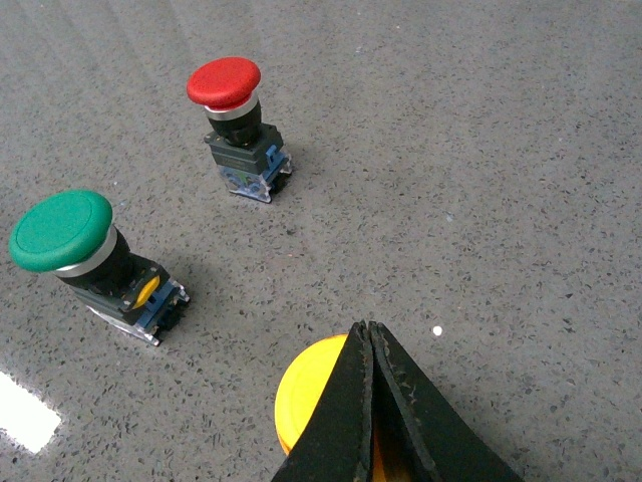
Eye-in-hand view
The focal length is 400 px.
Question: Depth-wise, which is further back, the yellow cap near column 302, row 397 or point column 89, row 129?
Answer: Of the yellow cap near column 302, row 397 and point column 89, row 129, the camera is farther from point column 89, row 129.

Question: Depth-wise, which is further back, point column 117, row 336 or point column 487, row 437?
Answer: Of point column 117, row 336 and point column 487, row 437, the camera is farther from point column 117, row 336.

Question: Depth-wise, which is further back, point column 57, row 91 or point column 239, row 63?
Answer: Of point column 57, row 91 and point column 239, row 63, the camera is farther from point column 57, row 91.

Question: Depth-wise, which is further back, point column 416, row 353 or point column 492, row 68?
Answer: Of point column 416, row 353 and point column 492, row 68, the camera is farther from point column 492, row 68.

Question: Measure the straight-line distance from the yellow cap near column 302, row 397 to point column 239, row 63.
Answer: Taking depth into account, the yellow cap near column 302, row 397 and point column 239, row 63 are 0.166 m apart.

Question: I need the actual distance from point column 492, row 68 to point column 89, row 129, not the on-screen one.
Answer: Going straight from point column 492, row 68 to point column 89, row 129 covers 0.309 m.

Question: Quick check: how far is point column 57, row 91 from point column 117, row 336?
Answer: Going straight from point column 57, row 91 to point column 117, row 336 covers 0.277 m.

